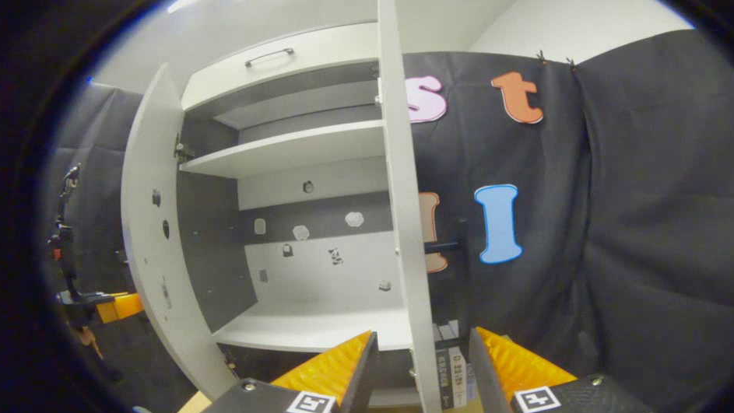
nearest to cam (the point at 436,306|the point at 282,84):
point at 282,84
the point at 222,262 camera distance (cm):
52.1
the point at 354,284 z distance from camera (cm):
61.1
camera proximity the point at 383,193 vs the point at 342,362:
point at 342,362
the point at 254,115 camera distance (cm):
52.2
